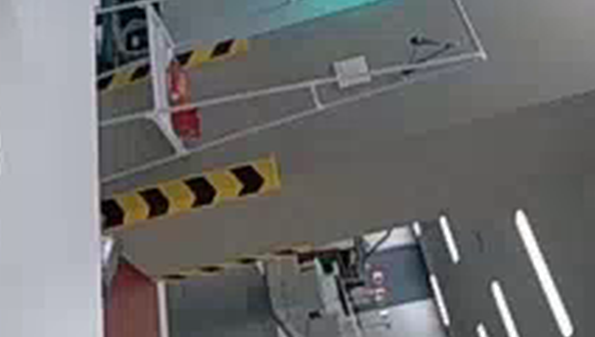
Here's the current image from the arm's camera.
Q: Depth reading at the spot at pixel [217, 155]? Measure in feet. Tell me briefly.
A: Roughly 8 ft from the viewpoint.
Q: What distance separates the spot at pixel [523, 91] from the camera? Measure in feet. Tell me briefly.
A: That's 7 ft.
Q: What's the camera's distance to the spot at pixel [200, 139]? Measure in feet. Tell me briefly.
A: The spot at pixel [200, 139] sits about 8 ft away.
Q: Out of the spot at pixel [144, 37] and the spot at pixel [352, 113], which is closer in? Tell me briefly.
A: I'd say the spot at pixel [352, 113].
